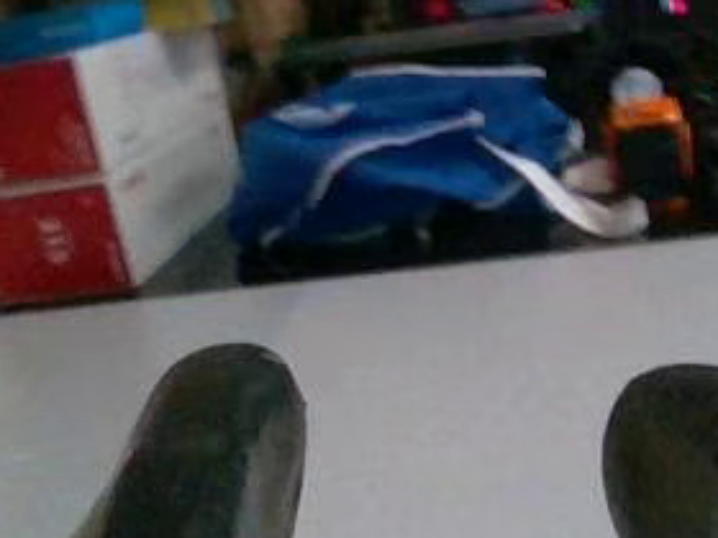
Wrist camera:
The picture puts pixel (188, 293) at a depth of 95.5 centimeters.
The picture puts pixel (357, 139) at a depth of 93.0 centimeters.
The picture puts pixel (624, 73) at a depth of 113.5 centimeters.
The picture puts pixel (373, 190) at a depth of 93.5 centimeters.
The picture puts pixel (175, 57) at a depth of 111.5 centimeters.
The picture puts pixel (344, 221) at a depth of 96.9 centimeters.
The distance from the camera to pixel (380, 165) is 92.3 centimeters.
